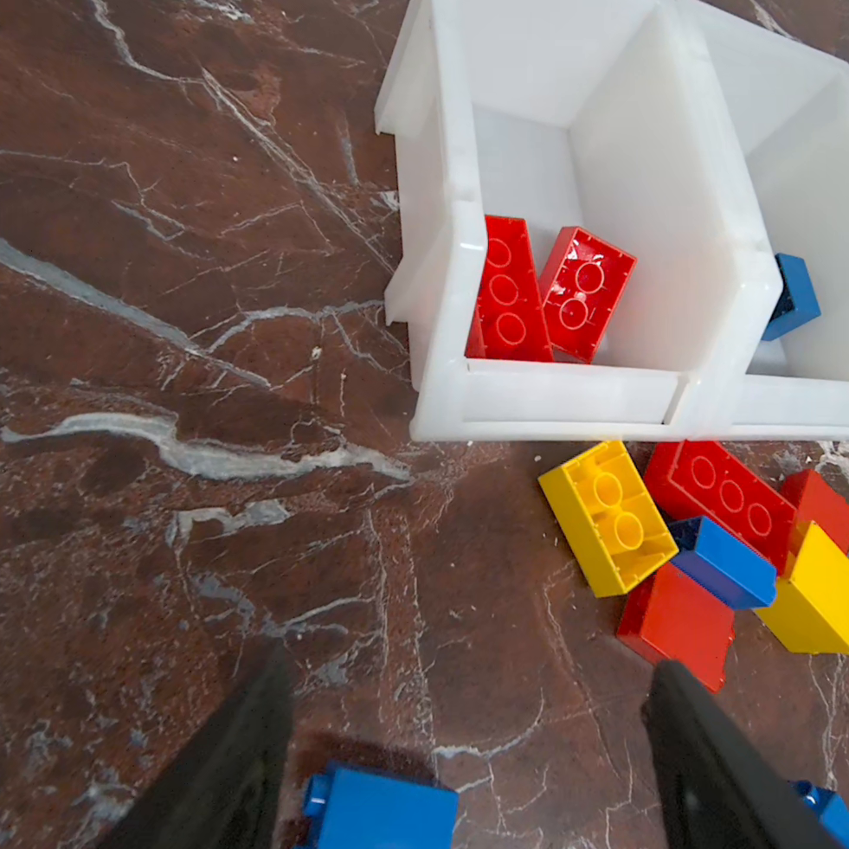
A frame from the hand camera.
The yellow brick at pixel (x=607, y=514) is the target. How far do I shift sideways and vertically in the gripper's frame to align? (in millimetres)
Right 57 mm, down 67 mm.
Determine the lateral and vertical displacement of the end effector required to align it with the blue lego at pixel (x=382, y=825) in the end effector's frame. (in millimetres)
Left 23 mm, down 95 mm.
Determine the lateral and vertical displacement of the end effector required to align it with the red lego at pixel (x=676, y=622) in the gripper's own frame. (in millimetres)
Right 81 mm, down 97 mm.
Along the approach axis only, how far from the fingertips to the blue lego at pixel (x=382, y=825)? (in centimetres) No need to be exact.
3 cm.
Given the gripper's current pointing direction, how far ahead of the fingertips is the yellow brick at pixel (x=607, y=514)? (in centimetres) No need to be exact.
12 cm.
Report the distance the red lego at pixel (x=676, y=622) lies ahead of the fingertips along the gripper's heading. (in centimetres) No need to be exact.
10 cm.
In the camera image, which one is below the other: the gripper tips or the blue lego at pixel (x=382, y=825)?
The blue lego at pixel (x=382, y=825).
